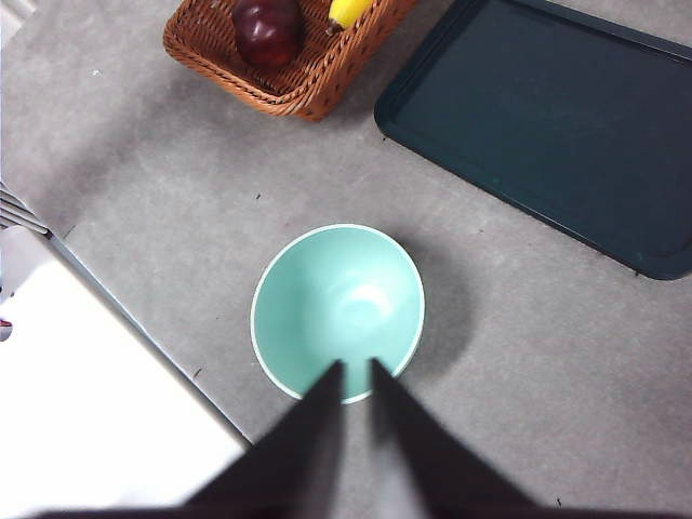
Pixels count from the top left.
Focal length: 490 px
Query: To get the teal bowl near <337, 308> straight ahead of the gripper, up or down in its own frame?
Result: Down
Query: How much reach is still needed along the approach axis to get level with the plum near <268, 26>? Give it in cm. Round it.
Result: 36cm
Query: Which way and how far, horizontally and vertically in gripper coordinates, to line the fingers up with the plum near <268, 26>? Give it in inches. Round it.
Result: Left by 3in and up by 4in
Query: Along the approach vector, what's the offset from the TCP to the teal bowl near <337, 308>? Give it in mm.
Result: 223mm
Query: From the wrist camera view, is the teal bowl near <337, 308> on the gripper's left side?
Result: Yes
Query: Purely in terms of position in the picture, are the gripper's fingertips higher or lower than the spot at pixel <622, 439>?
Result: Higher
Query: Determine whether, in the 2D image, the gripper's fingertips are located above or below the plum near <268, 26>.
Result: Below
